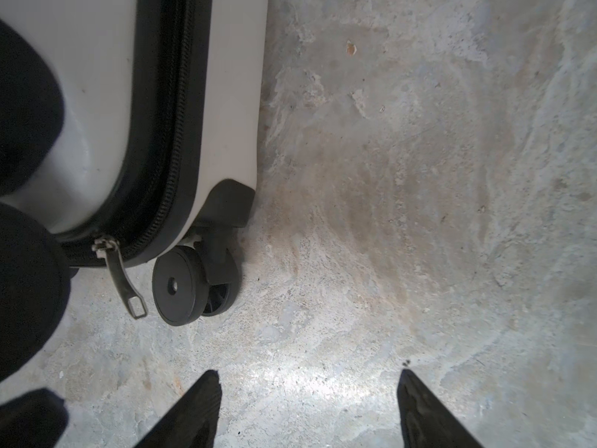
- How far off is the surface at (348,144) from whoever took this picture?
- roughly 19.9 centimeters
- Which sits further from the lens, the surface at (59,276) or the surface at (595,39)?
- the surface at (595,39)
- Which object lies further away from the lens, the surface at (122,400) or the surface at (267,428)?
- the surface at (122,400)
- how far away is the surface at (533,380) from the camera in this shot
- roughly 14.4 centimeters
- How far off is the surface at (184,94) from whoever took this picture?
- roughly 12.6 centimeters
